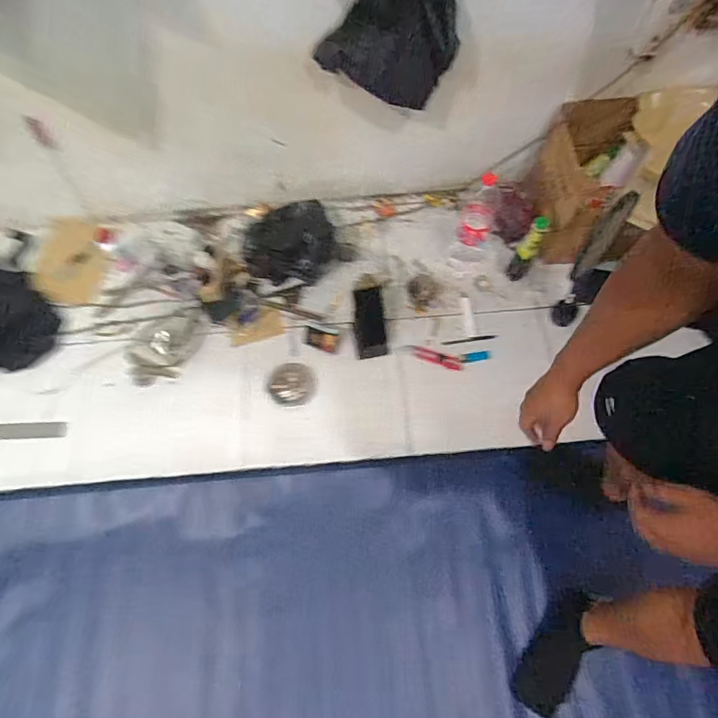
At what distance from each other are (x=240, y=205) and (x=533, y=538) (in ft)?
3.980

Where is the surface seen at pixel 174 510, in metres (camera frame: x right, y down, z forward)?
(-0.416, 0.341, 1.073)

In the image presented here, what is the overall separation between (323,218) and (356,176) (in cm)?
16.7

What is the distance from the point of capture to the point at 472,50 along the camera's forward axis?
1.126 metres

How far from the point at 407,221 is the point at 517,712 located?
1281 millimetres

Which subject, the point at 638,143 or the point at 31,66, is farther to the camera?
the point at 638,143

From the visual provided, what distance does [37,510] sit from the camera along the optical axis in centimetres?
108.9

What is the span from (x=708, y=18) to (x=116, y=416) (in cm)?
165.0

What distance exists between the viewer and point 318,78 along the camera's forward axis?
106.8 centimetres

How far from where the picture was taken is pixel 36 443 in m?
1.154

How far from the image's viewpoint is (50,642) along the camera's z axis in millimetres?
1031

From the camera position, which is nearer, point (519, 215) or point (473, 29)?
point (473, 29)

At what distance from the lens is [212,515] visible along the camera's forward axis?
3.544ft

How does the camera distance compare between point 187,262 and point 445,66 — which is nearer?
point 445,66

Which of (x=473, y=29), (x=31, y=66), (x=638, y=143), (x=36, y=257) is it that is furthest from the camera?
(x=36, y=257)

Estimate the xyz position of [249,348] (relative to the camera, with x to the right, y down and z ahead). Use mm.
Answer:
(-288, -29, 1253)

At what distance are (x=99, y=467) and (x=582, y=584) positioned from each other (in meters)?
1.152

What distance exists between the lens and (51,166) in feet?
3.978

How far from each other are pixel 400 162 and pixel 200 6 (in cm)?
69.0

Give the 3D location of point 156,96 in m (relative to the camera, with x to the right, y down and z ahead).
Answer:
(-0.465, -0.603, 1.095)

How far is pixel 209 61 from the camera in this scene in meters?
1.022

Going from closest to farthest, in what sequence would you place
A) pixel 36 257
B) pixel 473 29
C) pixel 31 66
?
pixel 31 66 < pixel 473 29 < pixel 36 257

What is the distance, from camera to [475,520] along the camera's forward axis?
1.122 m
